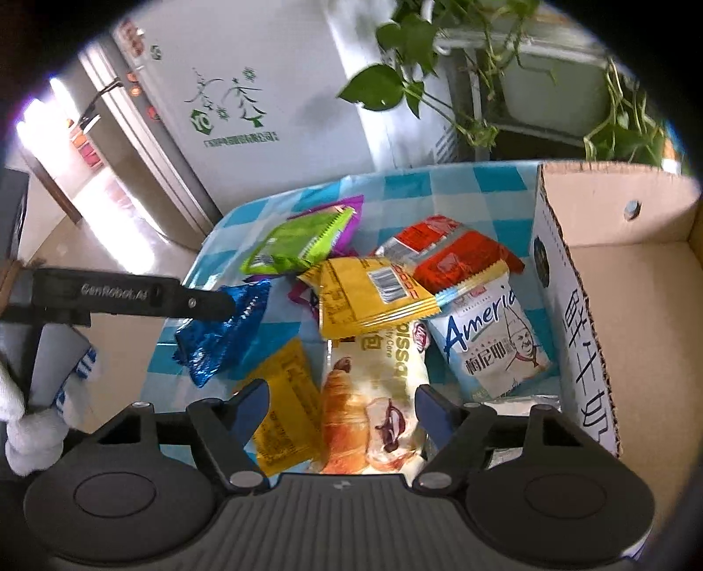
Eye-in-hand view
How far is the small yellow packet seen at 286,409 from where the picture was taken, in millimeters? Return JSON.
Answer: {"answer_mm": 200}
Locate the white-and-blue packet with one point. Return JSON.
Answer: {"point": [492, 343]}
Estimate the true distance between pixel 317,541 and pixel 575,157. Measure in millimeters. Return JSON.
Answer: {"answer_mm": 622}
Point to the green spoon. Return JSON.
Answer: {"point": null}
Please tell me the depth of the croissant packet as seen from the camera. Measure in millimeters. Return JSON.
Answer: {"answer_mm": 156}
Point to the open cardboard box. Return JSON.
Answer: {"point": [615, 211]}
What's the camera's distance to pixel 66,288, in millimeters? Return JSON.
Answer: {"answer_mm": 105}
